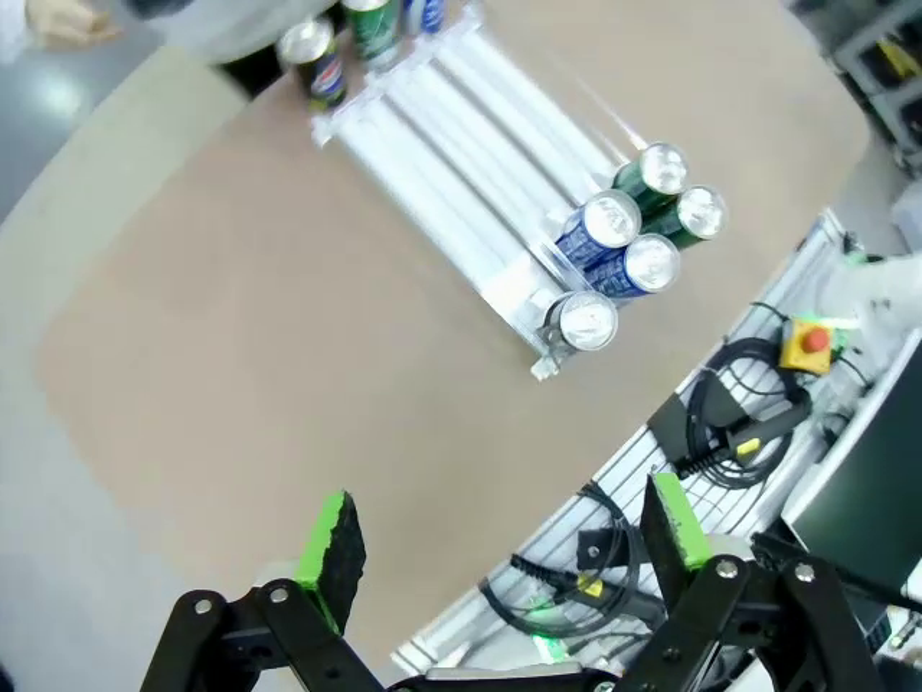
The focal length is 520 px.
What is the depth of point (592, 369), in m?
0.574
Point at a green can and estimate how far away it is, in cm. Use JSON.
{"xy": [693, 219], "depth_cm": 43.4}
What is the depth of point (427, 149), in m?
0.556
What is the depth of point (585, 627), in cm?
67.5
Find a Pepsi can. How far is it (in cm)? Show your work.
Location: (602, 224)
Edges: (582, 207), (615, 249)
Apparent size = sqrt((615 - 582)^2 + (249 - 207)^2) = 53 px
Actual size ≈ 4.6 cm
Distance from the camera = focal length * actual size / apparent size = 520 * 4.6 / 53 = 45.1 cm
